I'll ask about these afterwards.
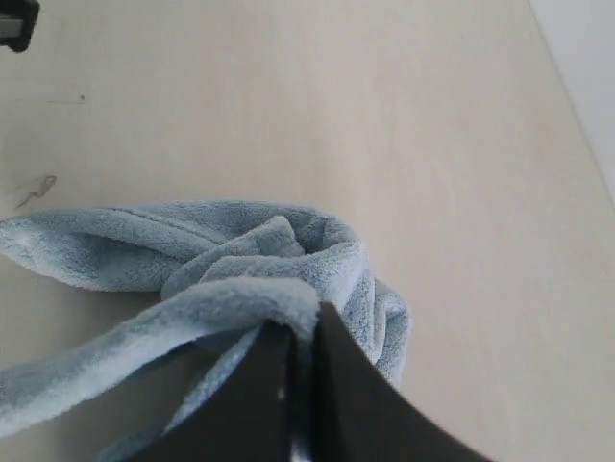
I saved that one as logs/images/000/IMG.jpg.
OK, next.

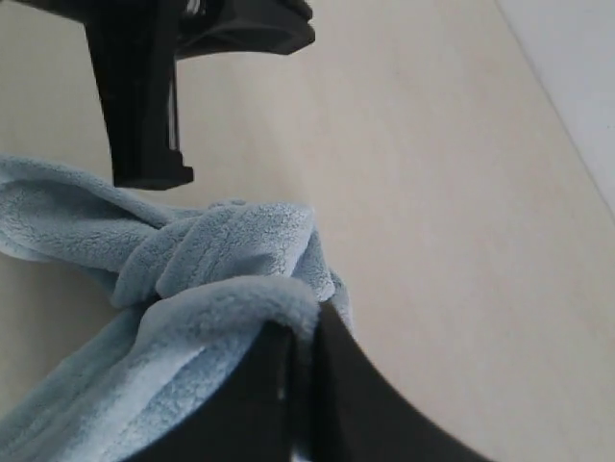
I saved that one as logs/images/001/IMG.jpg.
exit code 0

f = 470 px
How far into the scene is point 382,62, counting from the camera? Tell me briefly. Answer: About 52.3 centimetres from the camera.
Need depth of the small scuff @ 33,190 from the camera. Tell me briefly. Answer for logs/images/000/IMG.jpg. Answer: Maybe 34.3 centimetres.
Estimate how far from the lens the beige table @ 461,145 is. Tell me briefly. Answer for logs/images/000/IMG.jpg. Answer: 53.1 centimetres from the camera.
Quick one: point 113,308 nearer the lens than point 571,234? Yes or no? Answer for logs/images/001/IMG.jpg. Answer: yes
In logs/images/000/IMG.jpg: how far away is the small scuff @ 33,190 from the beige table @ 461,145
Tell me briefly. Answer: roughly 41.9 centimetres
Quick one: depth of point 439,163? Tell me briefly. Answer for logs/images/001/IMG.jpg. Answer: That's 49.3 centimetres.
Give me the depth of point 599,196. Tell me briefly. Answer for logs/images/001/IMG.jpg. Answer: 54.6 centimetres from the camera.
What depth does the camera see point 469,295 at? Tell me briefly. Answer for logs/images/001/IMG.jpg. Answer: 44.3 centimetres, roughly.
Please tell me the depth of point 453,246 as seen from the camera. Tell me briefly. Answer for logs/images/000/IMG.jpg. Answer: Depth: 46.6 centimetres.
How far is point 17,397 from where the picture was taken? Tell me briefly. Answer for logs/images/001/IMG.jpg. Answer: Depth: 30.9 centimetres.
